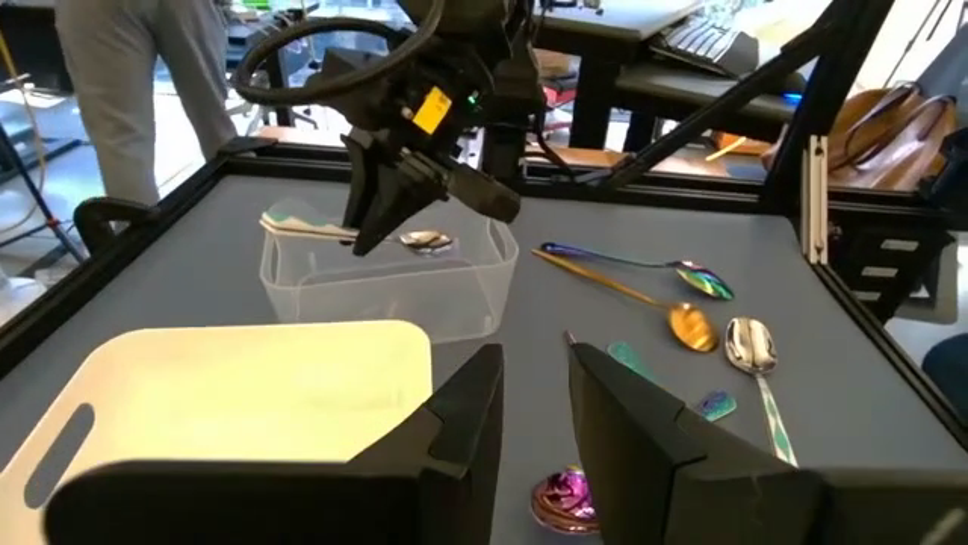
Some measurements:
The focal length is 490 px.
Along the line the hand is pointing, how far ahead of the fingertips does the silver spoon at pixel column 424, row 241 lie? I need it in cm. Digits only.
38
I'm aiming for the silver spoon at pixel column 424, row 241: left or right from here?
left
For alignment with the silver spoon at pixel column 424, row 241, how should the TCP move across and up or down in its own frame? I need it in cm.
left 8, then down 8
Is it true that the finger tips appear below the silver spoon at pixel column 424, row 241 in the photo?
yes
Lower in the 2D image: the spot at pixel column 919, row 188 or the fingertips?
the fingertips
